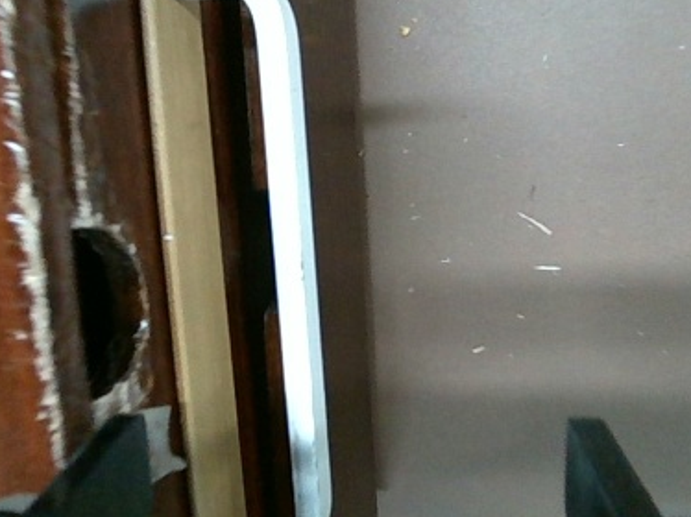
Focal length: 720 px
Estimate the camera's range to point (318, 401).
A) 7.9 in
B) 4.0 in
A)
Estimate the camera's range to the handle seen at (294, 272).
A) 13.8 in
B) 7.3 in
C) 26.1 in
B)
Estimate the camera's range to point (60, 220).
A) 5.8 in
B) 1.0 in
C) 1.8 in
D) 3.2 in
A)
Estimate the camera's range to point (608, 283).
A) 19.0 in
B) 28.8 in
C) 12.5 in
C)
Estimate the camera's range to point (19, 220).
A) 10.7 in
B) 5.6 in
B)
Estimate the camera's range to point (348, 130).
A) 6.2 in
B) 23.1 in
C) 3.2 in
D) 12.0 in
D)
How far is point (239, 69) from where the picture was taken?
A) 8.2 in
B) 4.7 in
A)
